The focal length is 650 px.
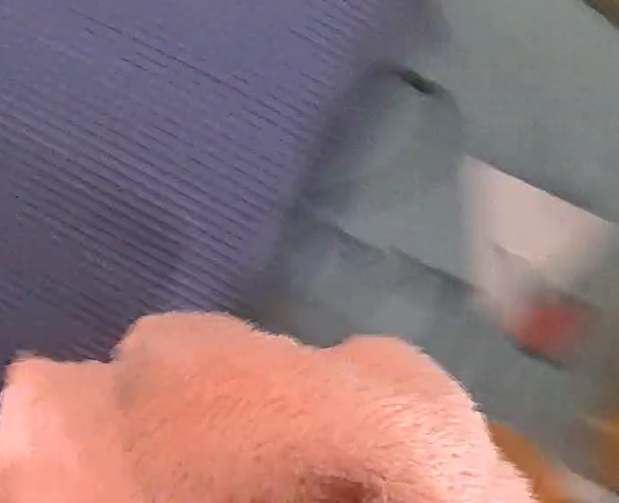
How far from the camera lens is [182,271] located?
0.367 m

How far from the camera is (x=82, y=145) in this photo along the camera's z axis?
36.0 centimetres

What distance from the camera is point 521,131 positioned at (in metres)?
0.406

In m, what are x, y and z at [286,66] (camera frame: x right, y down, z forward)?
(-0.015, -0.105, 0.362)

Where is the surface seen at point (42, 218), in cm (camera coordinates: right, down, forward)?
(-15.6, -2.5, 36.1)

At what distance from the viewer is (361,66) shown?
377 mm

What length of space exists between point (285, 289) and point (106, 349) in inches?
4.71

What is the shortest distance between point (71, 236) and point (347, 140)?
0.174m

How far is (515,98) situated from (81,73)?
26.6 centimetres

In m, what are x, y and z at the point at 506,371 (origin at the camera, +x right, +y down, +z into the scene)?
(0.131, 0.079, 0.418)

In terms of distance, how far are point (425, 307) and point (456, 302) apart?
21mm

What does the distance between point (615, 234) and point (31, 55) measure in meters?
0.392

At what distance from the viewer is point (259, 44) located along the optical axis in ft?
1.181

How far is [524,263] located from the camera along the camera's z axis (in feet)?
1.360

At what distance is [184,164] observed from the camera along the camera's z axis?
364 mm

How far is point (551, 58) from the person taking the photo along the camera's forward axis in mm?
402

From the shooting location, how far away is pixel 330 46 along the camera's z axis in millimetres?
362

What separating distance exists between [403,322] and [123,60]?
0.240m
